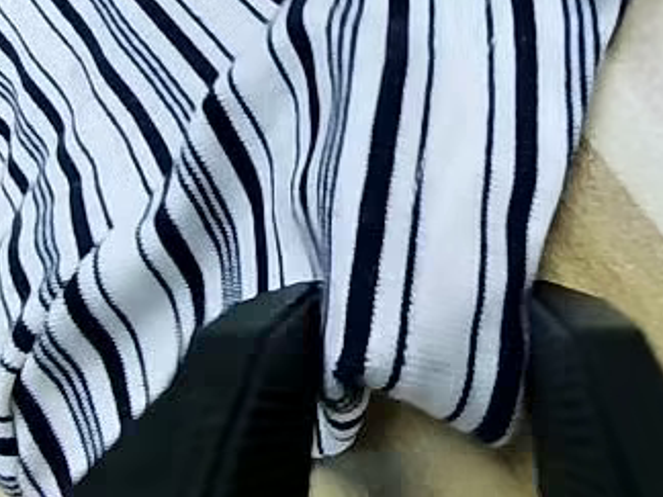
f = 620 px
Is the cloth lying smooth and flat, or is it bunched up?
Bunched up in folds

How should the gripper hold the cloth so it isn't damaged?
Gently, without pulling hard

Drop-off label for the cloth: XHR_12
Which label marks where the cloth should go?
XHR_12

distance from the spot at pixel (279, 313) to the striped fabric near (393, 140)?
33 millimeters.

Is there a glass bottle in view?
No, there isn't

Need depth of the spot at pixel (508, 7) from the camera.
92 millimeters.

